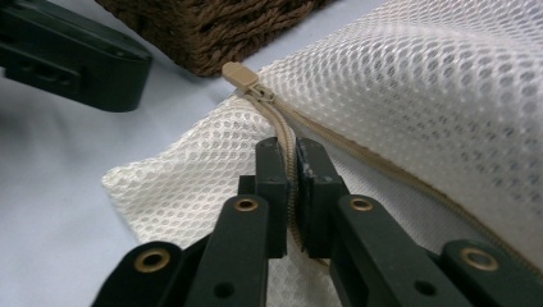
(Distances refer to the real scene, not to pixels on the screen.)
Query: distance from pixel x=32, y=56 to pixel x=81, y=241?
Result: Best guess: 0.065m.
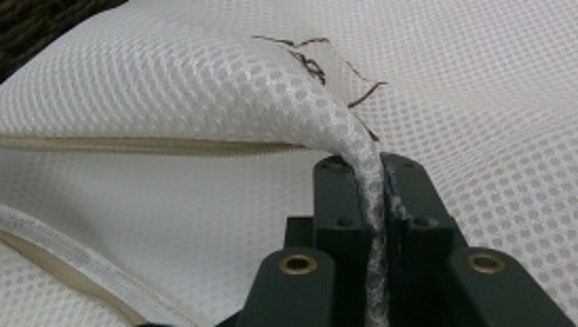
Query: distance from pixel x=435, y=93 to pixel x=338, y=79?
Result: Best guess: 0.042m.
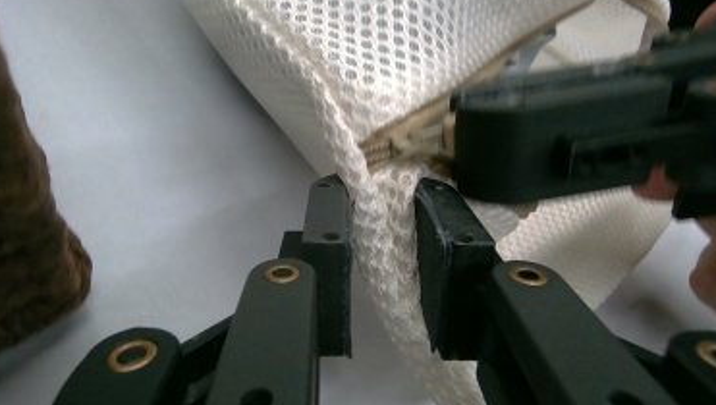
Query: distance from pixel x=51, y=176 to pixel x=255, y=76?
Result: Best guess: 0.064m.
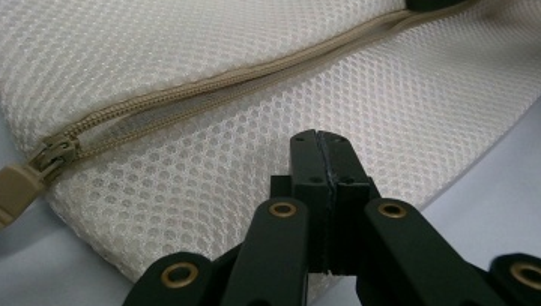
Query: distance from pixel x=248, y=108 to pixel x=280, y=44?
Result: Best guess: 0.031m.
